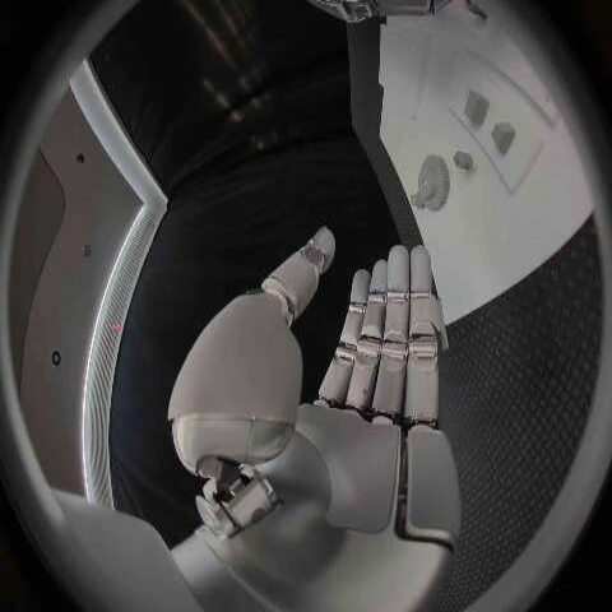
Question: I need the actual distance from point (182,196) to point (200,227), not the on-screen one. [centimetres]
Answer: 74.9 centimetres.

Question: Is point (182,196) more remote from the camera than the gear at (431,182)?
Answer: Yes.

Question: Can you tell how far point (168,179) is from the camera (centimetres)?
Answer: 132.9 centimetres.

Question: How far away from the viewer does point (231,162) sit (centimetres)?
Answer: 113.9 centimetres.

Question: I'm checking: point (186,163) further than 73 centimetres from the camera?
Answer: Yes.

